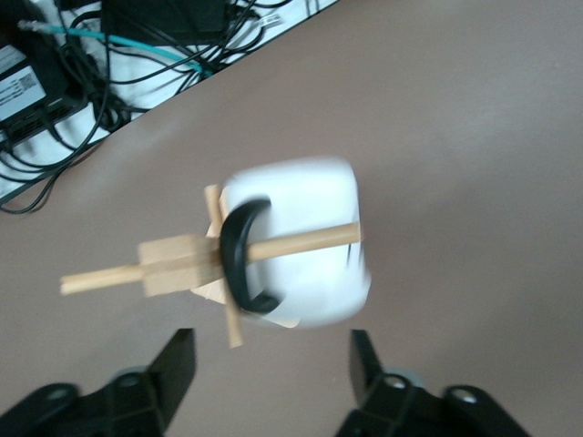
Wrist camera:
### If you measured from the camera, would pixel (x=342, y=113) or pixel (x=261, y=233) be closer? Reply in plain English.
Depth-wise, of pixel (x=342, y=113) and pixel (x=261, y=233), the nearer is pixel (x=261, y=233).

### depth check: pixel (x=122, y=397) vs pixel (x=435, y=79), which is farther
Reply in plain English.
Checking pixel (x=122, y=397) against pixel (x=435, y=79), the farther from the camera turns out to be pixel (x=435, y=79).

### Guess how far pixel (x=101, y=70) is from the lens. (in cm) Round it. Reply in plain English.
Along the camera's viewing axis, pixel (x=101, y=70) is 54 cm out.

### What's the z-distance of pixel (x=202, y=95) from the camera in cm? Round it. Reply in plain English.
The camera is separated from pixel (x=202, y=95) by 52 cm.

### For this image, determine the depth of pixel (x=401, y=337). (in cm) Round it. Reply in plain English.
In camera coordinates, pixel (x=401, y=337) has a depth of 49 cm.

